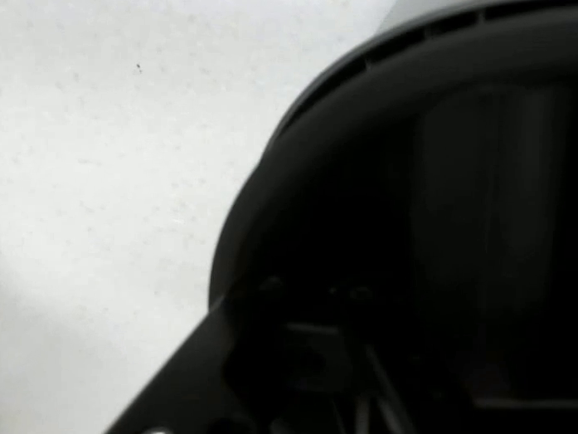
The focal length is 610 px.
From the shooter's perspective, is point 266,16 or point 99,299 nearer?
point 266,16

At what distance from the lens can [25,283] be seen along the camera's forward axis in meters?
0.442

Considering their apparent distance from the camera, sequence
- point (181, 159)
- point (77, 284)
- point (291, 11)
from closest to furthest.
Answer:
1. point (291, 11)
2. point (181, 159)
3. point (77, 284)

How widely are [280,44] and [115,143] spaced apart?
119mm

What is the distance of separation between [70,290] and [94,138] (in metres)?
0.128

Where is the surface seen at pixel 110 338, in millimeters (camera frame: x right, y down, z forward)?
(-125, 86, 448)

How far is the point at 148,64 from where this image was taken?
31.6cm

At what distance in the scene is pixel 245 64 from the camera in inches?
11.78

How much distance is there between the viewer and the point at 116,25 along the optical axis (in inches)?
12.20

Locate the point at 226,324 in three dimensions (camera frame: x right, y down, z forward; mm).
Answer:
(-12, 21, 121)

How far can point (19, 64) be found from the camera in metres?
0.341

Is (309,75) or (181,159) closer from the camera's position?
(309,75)

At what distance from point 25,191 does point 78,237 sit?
0.138 feet

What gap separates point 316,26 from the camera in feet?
0.911

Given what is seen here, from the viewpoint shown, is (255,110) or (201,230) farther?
(201,230)

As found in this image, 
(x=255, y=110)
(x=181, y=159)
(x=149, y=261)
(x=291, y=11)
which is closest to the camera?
(x=291, y=11)

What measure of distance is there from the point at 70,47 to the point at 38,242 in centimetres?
14.6

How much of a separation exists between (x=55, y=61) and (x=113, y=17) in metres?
0.047

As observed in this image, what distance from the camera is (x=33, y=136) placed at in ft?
1.199

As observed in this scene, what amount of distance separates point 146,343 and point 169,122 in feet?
0.588

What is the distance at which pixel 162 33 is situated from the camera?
0.304 m

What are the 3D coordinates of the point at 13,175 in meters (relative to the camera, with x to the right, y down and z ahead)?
(-0.167, -0.026, 0.388)

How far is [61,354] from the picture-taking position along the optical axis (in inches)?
18.70
